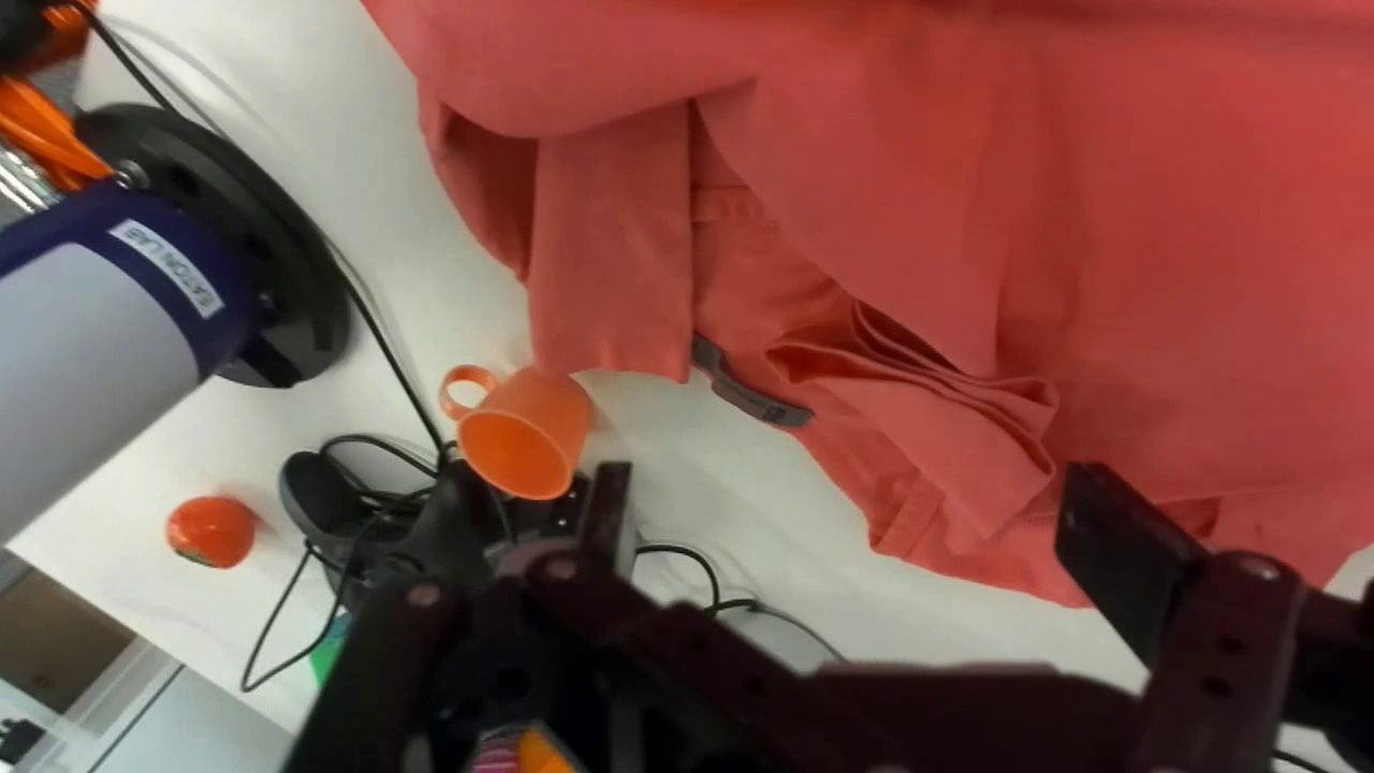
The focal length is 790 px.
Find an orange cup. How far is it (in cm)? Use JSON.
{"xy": [526, 428], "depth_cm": 36.0}
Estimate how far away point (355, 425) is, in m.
0.460
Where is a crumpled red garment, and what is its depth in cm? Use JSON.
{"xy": [859, 214], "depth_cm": 23.8}
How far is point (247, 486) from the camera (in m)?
0.558
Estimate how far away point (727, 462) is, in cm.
37.0
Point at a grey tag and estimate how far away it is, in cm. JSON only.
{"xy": [750, 398], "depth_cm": 32.7}
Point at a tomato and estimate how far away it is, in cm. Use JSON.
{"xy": [210, 533], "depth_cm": 56.3}
